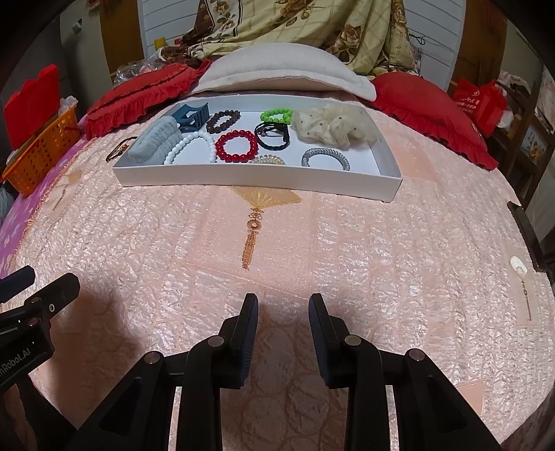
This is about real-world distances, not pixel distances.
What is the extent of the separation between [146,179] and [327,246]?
0.21 meters

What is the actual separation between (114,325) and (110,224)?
0.392ft

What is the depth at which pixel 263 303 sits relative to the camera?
5.86 inches

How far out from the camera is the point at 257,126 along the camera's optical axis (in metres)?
0.27

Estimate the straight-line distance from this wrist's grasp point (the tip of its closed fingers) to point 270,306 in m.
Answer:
0.02

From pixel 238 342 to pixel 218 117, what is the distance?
34.9 cm

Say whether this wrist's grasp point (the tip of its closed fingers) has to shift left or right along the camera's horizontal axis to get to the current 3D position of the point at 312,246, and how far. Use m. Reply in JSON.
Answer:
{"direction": "right", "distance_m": 0.026}

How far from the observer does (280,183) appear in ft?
0.67

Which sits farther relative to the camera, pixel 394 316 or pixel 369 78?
pixel 369 78

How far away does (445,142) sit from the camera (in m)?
0.31

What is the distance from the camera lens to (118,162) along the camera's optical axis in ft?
0.66

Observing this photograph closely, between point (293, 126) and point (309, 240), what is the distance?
0.18 meters

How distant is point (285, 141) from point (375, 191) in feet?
0.43

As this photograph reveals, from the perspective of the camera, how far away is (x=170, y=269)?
161 mm

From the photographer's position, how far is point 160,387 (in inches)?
2.15

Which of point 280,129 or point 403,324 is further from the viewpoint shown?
point 280,129

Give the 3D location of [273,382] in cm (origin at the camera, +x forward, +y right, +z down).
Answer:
(11.9, -0.4, 8.8)

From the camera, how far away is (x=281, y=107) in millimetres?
310

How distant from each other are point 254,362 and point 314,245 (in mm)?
103

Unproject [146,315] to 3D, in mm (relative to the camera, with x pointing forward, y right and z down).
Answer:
(138, -104, 54)

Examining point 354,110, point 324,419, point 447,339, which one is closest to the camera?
point 324,419

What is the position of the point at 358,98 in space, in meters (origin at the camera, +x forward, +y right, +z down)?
(0.362, 0.173, -0.324)

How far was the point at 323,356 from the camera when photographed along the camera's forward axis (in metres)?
0.08

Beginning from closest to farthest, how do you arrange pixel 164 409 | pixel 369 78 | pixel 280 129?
pixel 164 409 < pixel 280 129 < pixel 369 78

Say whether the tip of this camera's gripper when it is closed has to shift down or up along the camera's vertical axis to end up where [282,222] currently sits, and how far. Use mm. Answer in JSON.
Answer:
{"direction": "up", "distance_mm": 57}

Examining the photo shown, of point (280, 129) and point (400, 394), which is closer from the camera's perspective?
point (400, 394)

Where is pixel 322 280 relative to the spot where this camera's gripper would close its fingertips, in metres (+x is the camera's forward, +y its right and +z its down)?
(0.030, 0.032, -0.010)
